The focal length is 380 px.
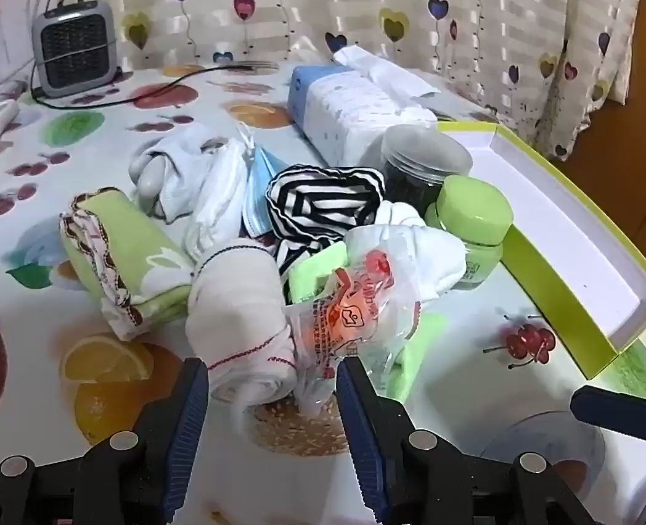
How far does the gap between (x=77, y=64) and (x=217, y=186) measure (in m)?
0.384

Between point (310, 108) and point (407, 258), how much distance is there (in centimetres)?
20.8

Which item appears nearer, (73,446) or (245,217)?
(73,446)

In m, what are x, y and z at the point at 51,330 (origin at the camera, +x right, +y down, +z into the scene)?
(-0.156, 0.040, 0.176)

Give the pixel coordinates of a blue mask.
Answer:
(261, 181)

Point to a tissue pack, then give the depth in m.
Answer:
(352,110), 0.278 m

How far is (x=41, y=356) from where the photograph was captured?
0.164 metres

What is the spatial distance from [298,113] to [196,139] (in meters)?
0.141

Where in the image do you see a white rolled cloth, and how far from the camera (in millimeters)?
(241, 326), 153 millimeters

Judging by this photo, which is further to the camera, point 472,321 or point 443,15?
point 443,15

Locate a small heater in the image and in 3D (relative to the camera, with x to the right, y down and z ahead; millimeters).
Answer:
(74, 42), at (-319, -302, 365)

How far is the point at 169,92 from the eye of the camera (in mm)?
424

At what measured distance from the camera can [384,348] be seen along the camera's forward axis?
0.169 m

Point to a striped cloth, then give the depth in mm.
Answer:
[321,208], 224 mm

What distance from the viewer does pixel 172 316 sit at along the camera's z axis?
18.7 cm

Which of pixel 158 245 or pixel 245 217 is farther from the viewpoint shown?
pixel 245 217

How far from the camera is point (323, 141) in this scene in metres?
0.318

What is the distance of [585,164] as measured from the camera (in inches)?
35.98

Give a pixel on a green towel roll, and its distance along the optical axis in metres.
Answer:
[130,252], 0.187 metres

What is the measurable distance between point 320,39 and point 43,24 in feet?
1.671

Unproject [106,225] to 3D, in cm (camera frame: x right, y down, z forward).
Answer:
(-12.5, -2.2, 19.4)

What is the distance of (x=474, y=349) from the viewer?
0.217 meters

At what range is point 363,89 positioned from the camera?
11.72 inches
